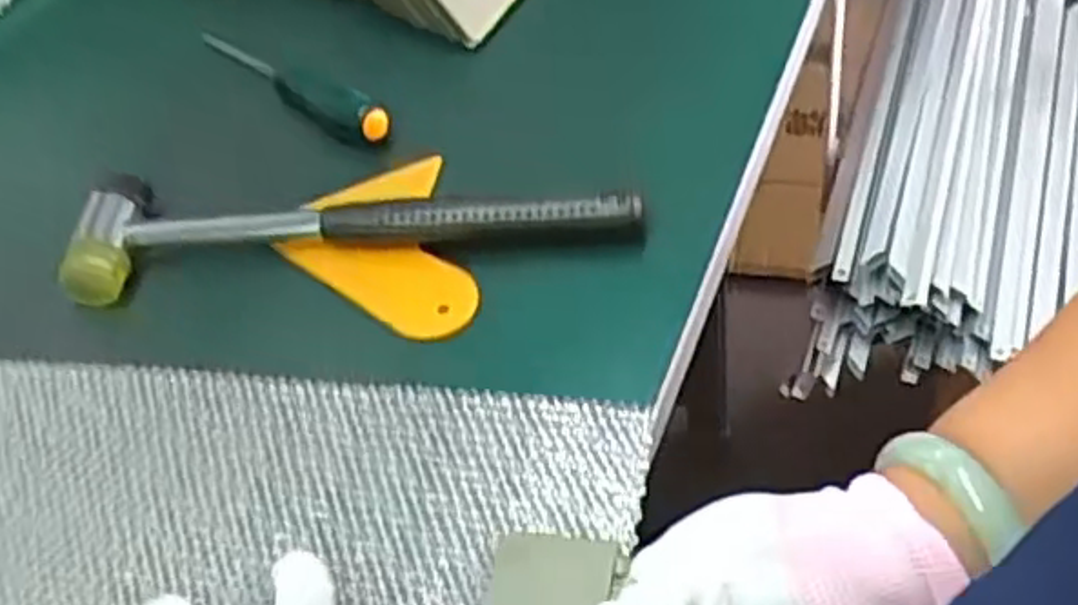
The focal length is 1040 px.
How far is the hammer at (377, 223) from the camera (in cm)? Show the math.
Edges: (59, 275), (639, 197)
True size parallel to the image plane ≈ 24.7 cm
Size in the image = sqrt((639 - 59)^2 + (275 - 197)^2) = 585 px
Distance from the camera = focal length * true size / size in the image = 1040 * 24.7 / 585 = 43.9 cm
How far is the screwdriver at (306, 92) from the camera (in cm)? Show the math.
Edges: (202, 34), (389, 140)
True size parallel to the image plane ≈ 10.3 cm
Size in the image = sqrt((389 - 202)^2 + (140 - 34)^2) = 215 px
Distance from the camera = focal length * true size / size in the image = 1040 * 10.3 / 215 = 49.8 cm
